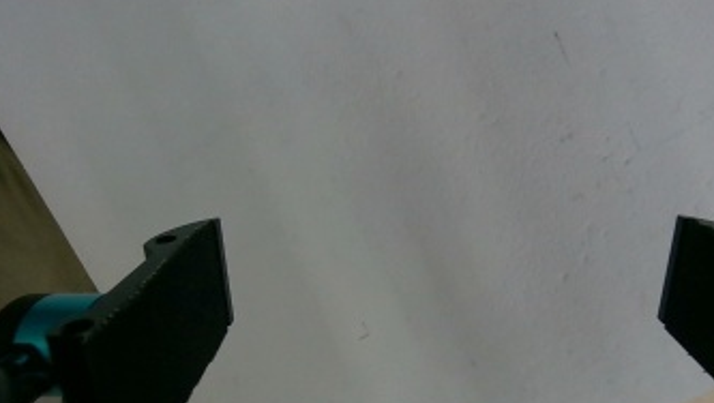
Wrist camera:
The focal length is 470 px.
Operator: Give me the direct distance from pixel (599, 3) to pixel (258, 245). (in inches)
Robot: Straight line: 7.2 inches.
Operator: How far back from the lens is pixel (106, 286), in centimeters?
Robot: It's roughly 22.0 centimeters from the lens.
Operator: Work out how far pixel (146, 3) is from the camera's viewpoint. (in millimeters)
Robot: Its depth is about 207 millimeters.
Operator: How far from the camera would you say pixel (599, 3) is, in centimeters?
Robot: 19.3 centimeters.
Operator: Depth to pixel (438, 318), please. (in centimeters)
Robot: 21.0 centimeters.
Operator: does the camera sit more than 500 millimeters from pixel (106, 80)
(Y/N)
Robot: N
